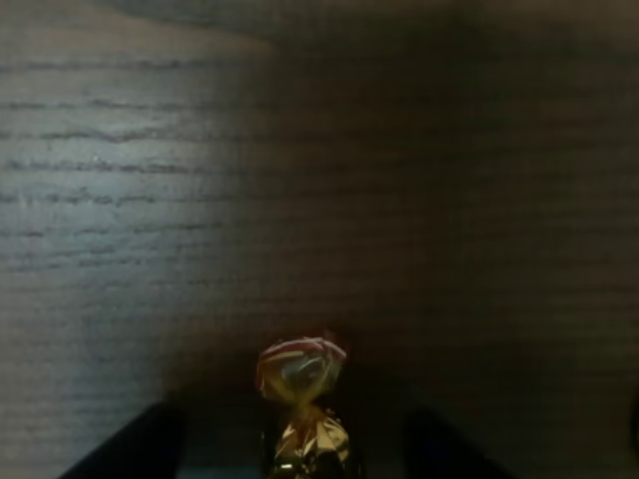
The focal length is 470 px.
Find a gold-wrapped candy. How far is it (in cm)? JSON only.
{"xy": [315, 465], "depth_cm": 8.7}
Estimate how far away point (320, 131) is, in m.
0.089
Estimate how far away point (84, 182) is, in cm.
8.8
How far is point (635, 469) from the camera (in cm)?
10.9
